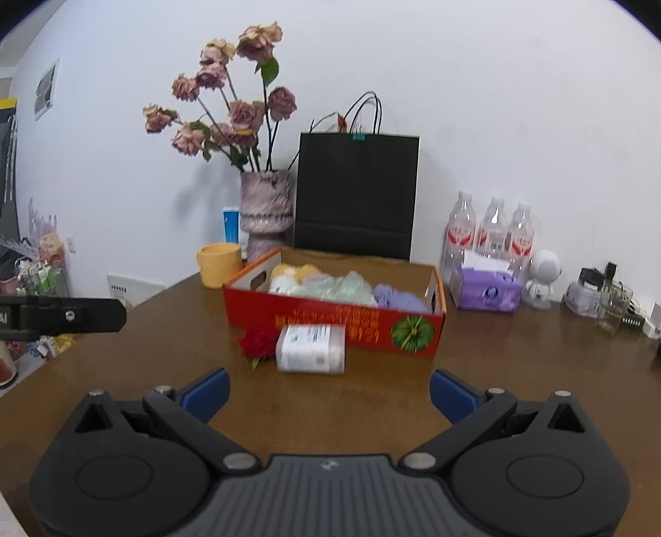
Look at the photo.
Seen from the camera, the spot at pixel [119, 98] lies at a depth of 0.787 m.
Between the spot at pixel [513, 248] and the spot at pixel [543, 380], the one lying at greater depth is the spot at pixel [513, 248].
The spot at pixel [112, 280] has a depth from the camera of 1.123 m.
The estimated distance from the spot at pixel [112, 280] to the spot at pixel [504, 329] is 1.441 m.
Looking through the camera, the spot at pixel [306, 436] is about 0.282 m away.
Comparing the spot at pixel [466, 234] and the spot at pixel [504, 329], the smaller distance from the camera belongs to the spot at pixel [504, 329].
